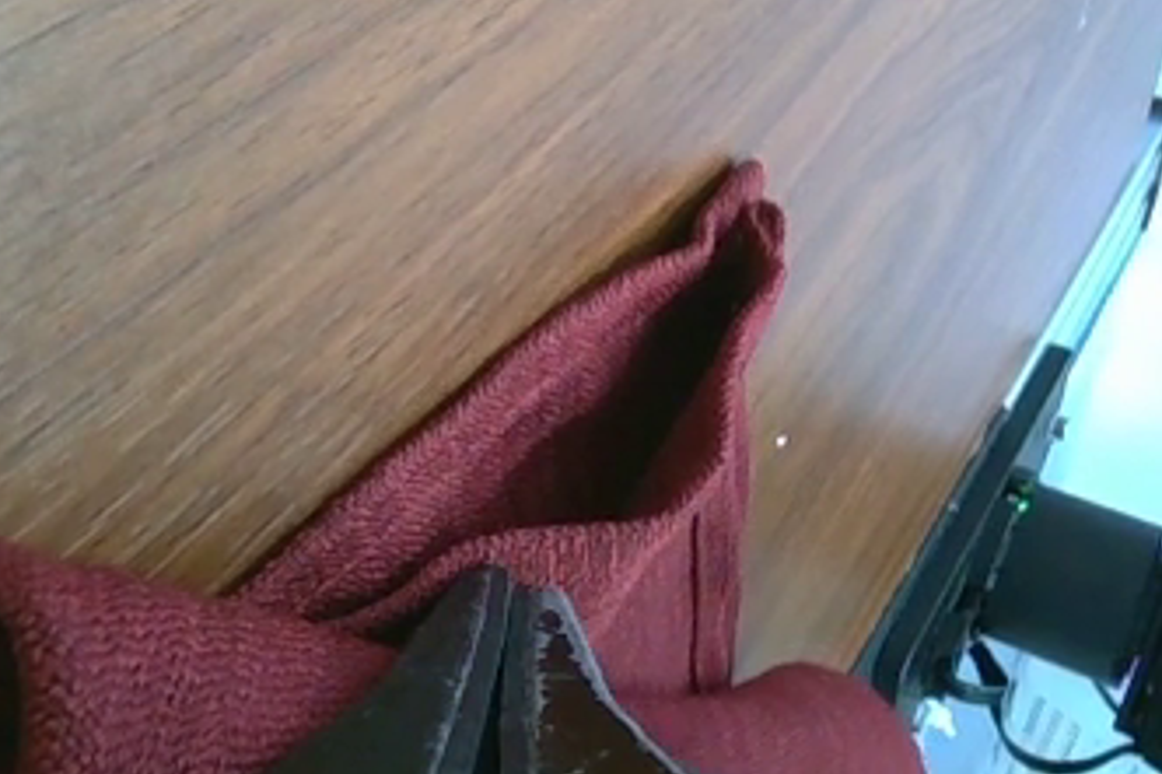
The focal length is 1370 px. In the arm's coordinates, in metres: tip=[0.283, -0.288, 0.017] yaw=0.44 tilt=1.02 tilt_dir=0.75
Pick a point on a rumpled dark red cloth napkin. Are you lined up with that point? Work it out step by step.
Rumpled dark red cloth napkin: at (488, 530)
Going straight down, the gripper lands at: (437, 572)
Gap right in the picture ≈ 0.009 m
Gap up in the picture ≈ -0.001 m
Picture right, in the arm's axes = (cos(yaw), sin(yaw)) = (cos(0.44), sin(0.44)) = (0.905, 0.426)
Picture up, in the arm's axes = (-sin(yaw), cos(yaw)) = (-0.426, 0.905)
Move = gap right × picture right + gap up × picture up = 0.009 × (0.905, 0.426) + (-0.001) × (-0.426, 0.905) = (0.009, 0.003) m
Target = tip + move = (0.283, -0.288) + (0.009, 0.003) = (0.292, -0.285) m
Length of the move = √(0.009² + 0.003²) = 0.009 m
Lined up (within 0.02 m)? 0.009 < 0.02, so yes
